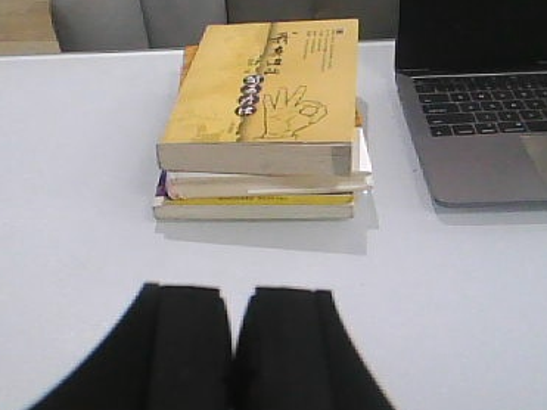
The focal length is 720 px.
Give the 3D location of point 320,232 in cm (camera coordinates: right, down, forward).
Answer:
(3.5, 2.0, 54.0)

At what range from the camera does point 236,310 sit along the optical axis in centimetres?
48.3

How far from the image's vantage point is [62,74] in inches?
29.56

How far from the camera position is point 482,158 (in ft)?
1.941

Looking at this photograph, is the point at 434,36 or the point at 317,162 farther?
the point at 434,36

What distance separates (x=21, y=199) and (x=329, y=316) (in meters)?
0.523

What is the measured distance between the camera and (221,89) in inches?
23.06

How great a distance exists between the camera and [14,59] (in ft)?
2.563

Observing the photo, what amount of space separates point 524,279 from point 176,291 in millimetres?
427

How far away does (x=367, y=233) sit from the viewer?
53.7cm

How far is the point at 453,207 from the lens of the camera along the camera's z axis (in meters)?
0.556

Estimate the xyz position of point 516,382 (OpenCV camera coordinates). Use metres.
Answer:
(0.139, 0.102, 0.431)

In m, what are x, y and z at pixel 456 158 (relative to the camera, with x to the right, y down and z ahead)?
(0.147, -0.038, 0.593)

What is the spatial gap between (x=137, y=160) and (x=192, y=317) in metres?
0.532

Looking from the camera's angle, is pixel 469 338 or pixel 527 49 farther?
pixel 527 49

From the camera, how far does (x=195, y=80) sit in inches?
23.67

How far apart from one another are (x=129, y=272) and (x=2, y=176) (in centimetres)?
17.8

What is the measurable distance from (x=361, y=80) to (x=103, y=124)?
0.257 m

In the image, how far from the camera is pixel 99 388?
0.083m

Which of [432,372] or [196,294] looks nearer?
[196,294]

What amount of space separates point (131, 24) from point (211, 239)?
21.58 inches

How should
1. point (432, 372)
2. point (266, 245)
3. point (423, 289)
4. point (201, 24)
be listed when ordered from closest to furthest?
point (432, 372) < point (423, 289) < point (266, 245) < point (201, 24)

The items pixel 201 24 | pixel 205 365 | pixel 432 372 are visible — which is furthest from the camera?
pixel 201 24
